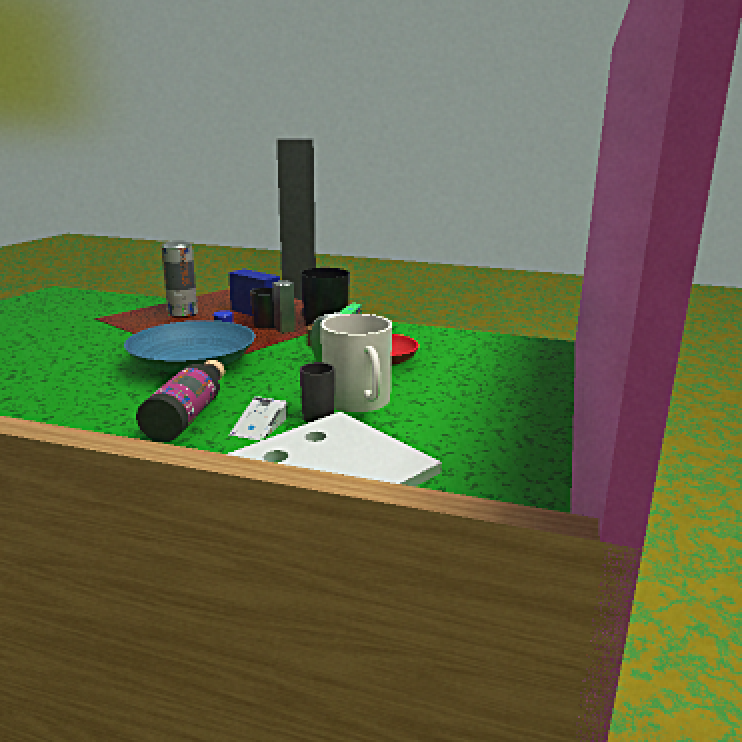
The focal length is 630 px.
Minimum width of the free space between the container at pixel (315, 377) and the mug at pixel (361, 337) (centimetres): 1 cm
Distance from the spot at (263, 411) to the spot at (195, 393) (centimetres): 8 cm
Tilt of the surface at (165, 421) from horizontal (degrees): 90 degrees
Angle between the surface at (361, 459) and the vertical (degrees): 90 degrees
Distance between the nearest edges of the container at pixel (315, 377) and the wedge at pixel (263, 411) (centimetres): 2 cm
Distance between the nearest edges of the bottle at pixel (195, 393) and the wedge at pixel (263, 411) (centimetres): 5 cm
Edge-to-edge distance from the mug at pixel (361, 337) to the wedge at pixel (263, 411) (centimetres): 6 cm
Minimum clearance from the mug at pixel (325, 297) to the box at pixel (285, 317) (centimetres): 2 cm
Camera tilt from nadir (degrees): 68 degrees
